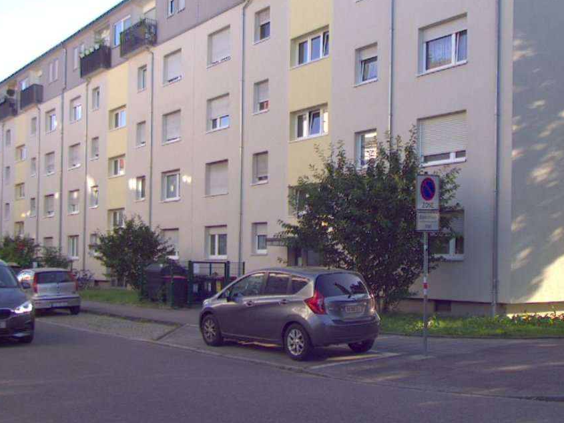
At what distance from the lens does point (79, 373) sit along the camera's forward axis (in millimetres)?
8829

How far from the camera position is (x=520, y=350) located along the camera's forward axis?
38.7ft

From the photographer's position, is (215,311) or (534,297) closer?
(215,311)

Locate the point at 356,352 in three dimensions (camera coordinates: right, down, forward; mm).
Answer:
(1292, 2383, 11465)

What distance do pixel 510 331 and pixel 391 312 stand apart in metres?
4.62

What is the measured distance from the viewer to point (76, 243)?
1613 inches

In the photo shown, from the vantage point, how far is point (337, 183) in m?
18.0

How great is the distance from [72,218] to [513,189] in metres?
29.8

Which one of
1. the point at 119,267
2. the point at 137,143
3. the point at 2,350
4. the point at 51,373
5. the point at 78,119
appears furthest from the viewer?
the point at 78,119

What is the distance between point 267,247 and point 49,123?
84.0 ft

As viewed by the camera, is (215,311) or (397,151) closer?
(215,311)

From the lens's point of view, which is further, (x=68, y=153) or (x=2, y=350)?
(x=68, y=153)

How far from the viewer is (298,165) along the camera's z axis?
2479cm

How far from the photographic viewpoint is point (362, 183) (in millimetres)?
17016

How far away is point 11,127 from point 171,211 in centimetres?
2496

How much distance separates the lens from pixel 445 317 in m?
17.1

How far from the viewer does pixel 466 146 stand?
19.5 metres

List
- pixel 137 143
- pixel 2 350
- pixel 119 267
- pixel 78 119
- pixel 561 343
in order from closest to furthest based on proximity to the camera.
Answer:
pixel 2 350 < pixel 561 343 < pixel 119 267 < pixel 137 143 < pixel 78 119

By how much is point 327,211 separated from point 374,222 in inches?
48.3

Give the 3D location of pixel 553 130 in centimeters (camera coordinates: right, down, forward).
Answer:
(780, -223, 1939)

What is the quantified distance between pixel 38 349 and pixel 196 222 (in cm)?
1858

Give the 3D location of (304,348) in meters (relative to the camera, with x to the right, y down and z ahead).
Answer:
(0.37, 2.18, 10.80)

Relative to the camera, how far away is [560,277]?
63.6ft
